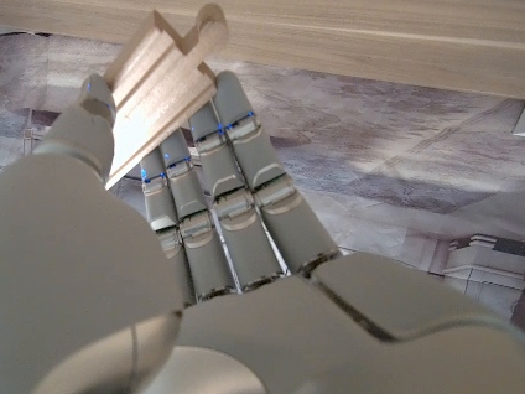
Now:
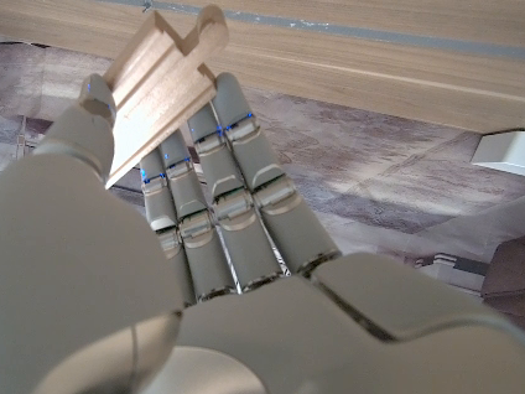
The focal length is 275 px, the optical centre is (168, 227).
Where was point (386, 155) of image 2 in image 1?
[416, 130]
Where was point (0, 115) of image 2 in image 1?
[6, 109]
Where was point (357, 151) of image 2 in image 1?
[382, 127]
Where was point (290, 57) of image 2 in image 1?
[311, 23]
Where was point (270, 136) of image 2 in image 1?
[287, 116]
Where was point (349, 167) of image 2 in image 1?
[374, 145]
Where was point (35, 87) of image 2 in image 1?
[40, 78]
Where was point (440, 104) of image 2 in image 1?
[480, 68]
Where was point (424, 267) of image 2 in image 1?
[458, 249]
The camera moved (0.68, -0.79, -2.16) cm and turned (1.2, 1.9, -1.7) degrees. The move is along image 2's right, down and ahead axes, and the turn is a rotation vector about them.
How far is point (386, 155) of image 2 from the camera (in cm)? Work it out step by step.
Same point in image 1: (416, 130)
Lens distortion: small, but non-square pixels can throw off triangulation
Depth by eye ≈ 49.8 cm
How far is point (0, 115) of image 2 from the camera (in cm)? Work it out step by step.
Same point in image 1: (6, 109)
Lens distortion: small, but non-square pixels can throw off triangulation
Depth by eye ≈ 78.7 cm
